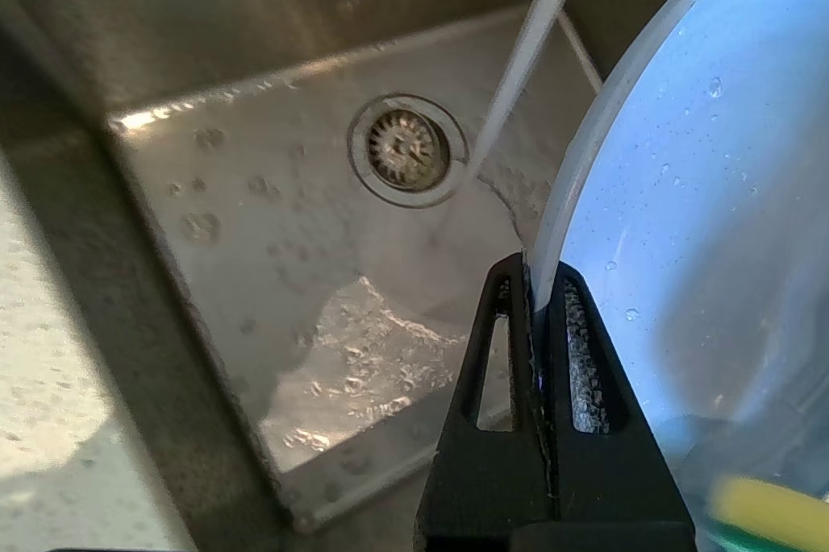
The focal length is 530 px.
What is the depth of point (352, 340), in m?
0.465
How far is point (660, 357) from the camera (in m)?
0.175
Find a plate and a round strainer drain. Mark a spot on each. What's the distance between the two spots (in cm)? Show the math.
Plate: pixel (766, 242), depth ≈ 18.1 cm
Round strainer drain: pixel (407, 151), depth ≈ 51.7 cm
Gap across the image ≈ 21.0 cm
Depth gap = 51.7 - 18.1 = 33.6 cm
Total distance = √(gap across the image² + depth gap²) = √(21.0² + 33.6²) = 39.6 cm
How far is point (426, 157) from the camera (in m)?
0.522
